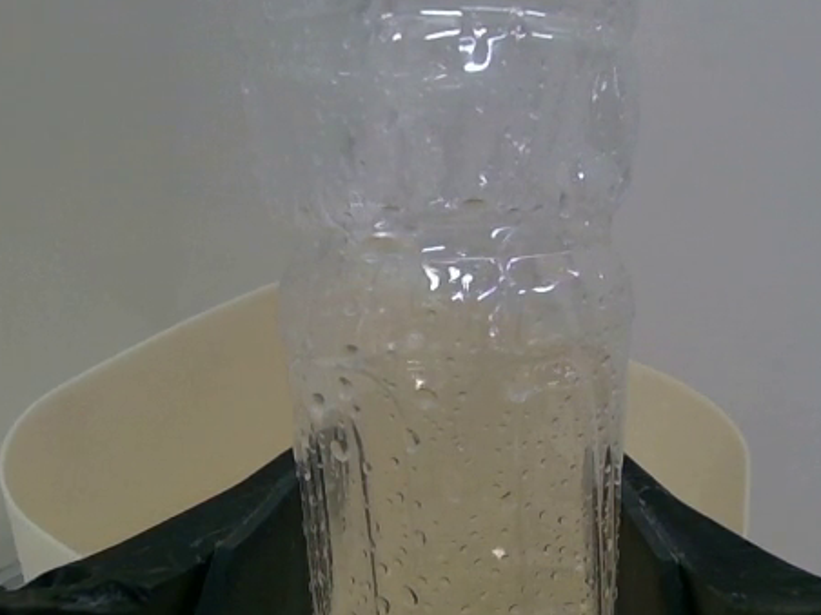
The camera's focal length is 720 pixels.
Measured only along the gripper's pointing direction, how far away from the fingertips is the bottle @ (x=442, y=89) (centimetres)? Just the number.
3.7

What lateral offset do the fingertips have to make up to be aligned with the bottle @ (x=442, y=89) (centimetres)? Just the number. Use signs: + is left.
0.4

